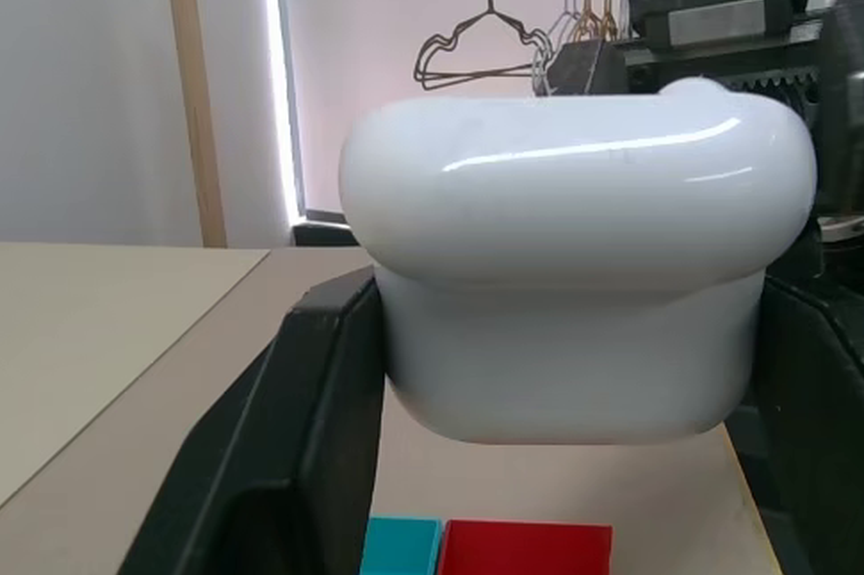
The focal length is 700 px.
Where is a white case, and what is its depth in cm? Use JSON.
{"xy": [576, 269], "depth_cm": 7.8}
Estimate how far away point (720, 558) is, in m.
0.318
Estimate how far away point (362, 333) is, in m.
0.086
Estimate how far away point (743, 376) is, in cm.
9.4
